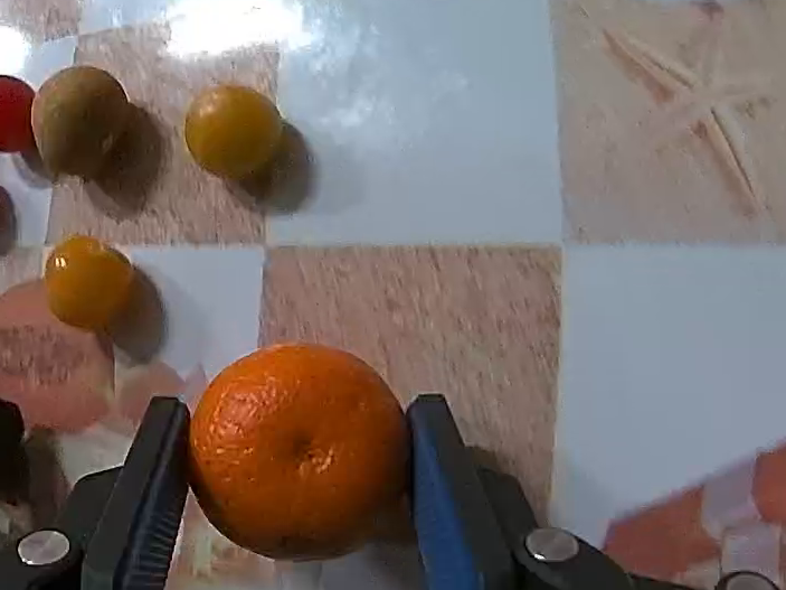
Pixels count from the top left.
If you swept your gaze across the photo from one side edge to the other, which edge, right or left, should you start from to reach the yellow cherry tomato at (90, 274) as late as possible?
right

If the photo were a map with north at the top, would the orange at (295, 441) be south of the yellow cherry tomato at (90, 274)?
yes

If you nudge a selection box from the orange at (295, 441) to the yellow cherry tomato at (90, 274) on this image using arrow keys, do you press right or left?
left

